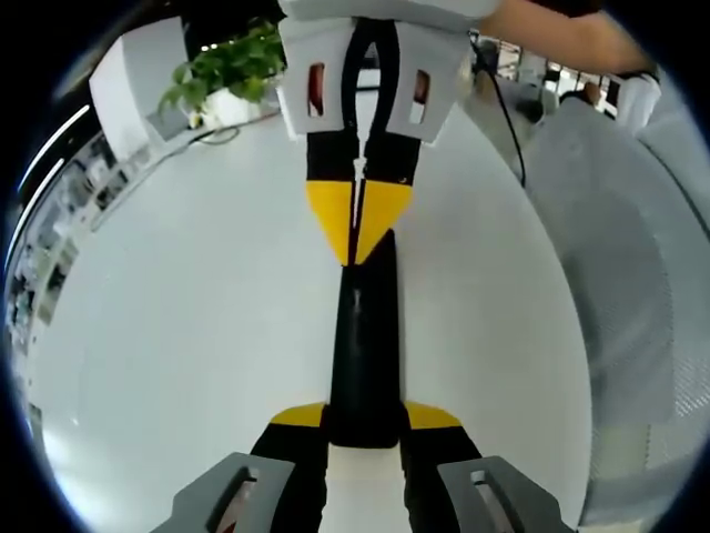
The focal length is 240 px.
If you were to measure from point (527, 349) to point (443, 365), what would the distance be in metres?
0.067

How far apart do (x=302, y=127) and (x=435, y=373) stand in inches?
5.89

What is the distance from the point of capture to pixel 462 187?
233mm

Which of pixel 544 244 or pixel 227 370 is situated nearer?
pixel 227 370

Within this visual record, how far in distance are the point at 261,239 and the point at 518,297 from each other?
9.04 inches

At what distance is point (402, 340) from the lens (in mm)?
148

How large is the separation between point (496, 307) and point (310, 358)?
13.6cm

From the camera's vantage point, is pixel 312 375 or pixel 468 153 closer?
pixel 312 375

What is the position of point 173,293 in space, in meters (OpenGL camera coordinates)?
(-0.195, -0.008, -0.179)

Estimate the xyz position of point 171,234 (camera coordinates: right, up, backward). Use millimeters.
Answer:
(-260, 67, -229)

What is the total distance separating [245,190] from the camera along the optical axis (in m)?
0.256

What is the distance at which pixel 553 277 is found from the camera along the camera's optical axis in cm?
16.5

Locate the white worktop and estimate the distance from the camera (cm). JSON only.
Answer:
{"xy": [166, 333], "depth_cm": 15.6}

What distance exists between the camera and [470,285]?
16.6cm

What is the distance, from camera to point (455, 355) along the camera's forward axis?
140mm

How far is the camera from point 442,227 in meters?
0.199

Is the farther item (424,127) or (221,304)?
(221,304)

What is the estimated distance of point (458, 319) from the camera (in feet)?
0.503

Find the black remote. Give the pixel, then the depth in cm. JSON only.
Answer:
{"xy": [364, 344], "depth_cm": 13.4}
